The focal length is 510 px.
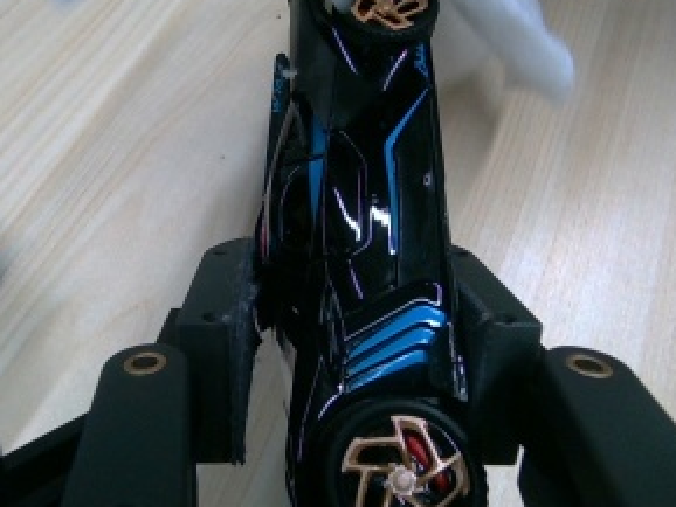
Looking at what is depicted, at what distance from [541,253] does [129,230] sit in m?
0.124

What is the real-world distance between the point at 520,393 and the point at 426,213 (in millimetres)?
30

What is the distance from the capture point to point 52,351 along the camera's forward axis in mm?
135

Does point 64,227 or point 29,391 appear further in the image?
point 64,227

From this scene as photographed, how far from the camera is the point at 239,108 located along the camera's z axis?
6.76 inches

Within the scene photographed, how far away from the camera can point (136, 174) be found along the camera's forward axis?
160 millimetres

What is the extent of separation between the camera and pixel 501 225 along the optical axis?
6.23 inches

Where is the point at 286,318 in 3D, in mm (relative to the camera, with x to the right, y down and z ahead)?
(-9, 11, 83)

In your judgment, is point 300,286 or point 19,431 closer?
point 300,286

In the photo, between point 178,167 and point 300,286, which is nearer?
point 300,286

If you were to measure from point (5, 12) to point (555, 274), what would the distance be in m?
0.221

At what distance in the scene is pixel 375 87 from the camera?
82 millimetres

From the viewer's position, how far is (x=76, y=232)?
0.150 metres

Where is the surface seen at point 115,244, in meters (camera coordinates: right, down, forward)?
(-0.068, -0.003, 0.150)

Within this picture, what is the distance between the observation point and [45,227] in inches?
5.92

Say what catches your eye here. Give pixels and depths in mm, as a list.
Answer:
- black toy car (363,234): 78 mm

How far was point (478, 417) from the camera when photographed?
76 mm

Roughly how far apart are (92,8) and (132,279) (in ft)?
0.389
